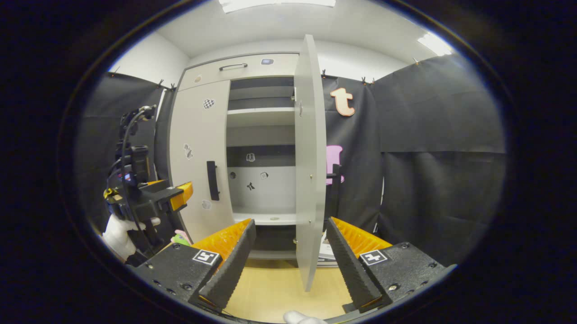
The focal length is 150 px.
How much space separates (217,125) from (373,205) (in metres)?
1.269

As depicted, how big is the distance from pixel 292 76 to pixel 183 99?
432 mm

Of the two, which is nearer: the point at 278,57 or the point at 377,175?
the point at 278,57

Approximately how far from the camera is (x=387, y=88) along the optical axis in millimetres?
825

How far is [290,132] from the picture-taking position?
75.8cm

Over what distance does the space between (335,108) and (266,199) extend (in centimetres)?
88.9

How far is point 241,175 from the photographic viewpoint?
2.539 ft

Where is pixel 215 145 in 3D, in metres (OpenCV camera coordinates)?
(-0.243, -0.076, 0.429)

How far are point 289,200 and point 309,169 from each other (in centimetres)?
58.9

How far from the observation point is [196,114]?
410mm

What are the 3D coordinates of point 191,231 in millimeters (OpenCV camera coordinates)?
(-425, 326, 461)

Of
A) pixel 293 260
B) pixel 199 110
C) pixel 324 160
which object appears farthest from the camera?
pixel 293 260

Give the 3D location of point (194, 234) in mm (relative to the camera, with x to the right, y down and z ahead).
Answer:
(-415, 341, 463)

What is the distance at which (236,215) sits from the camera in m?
0.597

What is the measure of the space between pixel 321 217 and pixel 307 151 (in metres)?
0.141

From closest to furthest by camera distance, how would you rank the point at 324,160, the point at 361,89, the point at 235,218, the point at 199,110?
the point at 324,160 < the point at 199,110 < the point at 235,218 < the point at 361,89

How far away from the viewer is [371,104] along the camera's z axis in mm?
999

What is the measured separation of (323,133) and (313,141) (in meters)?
0.028

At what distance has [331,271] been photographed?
517mm

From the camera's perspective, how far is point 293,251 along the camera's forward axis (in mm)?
644

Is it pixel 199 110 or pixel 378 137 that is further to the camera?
pixel 378 137

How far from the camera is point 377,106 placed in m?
0.979

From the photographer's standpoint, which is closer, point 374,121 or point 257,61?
point 257,61
